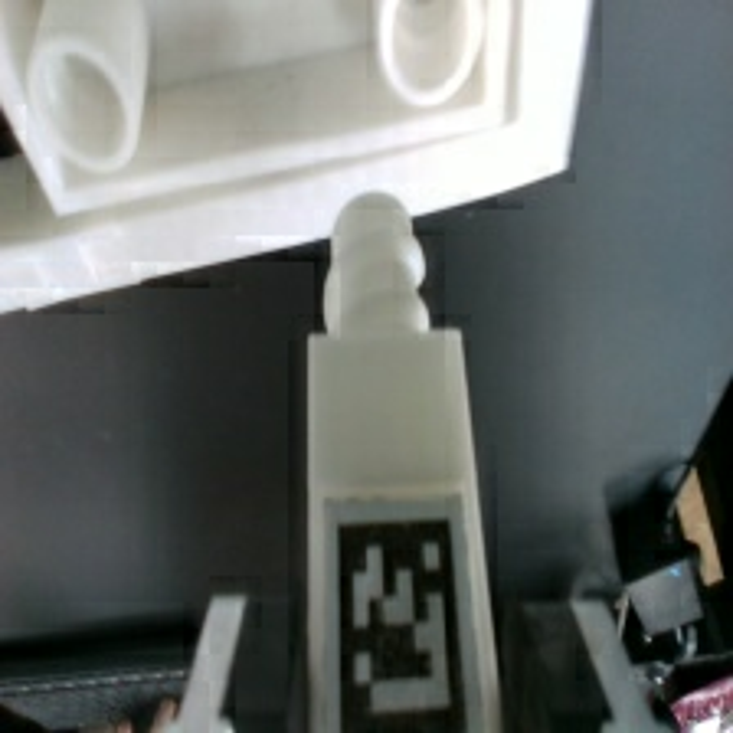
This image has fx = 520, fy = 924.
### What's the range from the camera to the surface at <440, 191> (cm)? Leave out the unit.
19.8

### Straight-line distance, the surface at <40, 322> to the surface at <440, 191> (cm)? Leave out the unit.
21.3

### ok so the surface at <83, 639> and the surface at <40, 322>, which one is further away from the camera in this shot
surface at <83, 639>

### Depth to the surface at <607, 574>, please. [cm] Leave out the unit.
50.1

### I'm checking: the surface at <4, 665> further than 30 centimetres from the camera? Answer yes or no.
Yes

